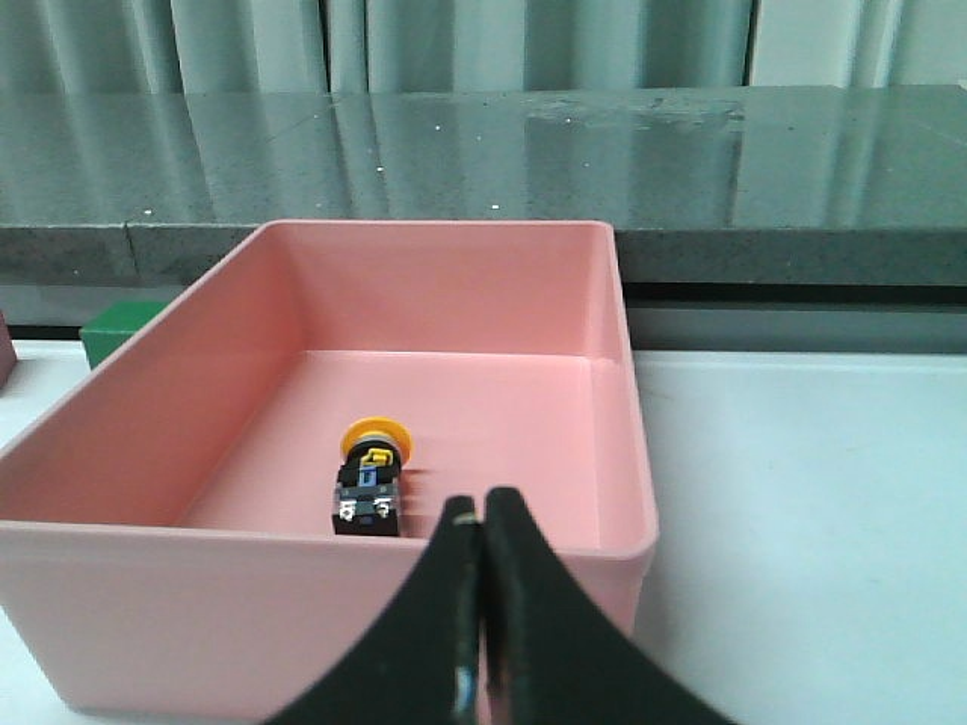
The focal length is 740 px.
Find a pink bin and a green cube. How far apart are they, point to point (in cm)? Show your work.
Pink bin: pixel (179, 580), depth ≈ 24.6 cm
Green cube: pixel (106, 333), depth ≈ 49.7 cm
Offset in the image plane ≈ 17.1 cm
Depth offset = 49.7 - 24.6 = 25.1 cm
Straight-line distance = √(offset in the image plane² + depth offset²) = √(17.1² + 25.1²) = 30.4 cm
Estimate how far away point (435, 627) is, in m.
0.08
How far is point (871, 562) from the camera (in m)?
0.36
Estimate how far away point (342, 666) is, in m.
0.07
